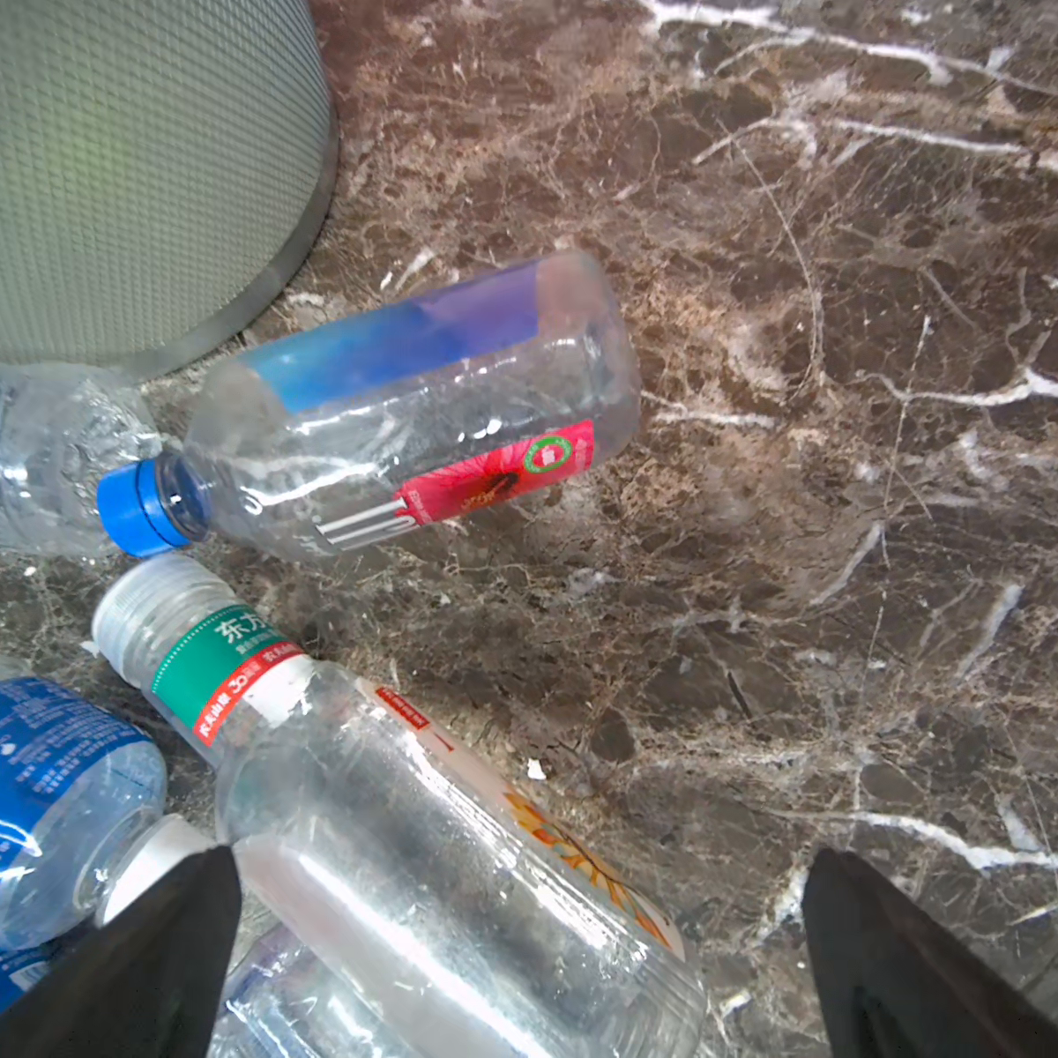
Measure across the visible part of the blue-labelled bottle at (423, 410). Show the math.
Physical size: about 18.0 cm
Endpoints: (100, 513), (629, 345)
Size in pixels = sqrt((629 - 100)^2 + (513 - 345)^2) = 555 px
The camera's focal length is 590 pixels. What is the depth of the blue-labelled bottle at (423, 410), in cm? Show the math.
Depth = focal length * physical size / size in pixels = 590 * 18.0 / 555 = 19.1 cm
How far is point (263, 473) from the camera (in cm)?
18.2
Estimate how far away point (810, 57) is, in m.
0.278
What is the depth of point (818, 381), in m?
0.245
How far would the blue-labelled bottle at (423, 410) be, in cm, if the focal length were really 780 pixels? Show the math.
Depth = focal length * physical size / size in pixels = 780 * 18.0 / 555 = 25.3 cm
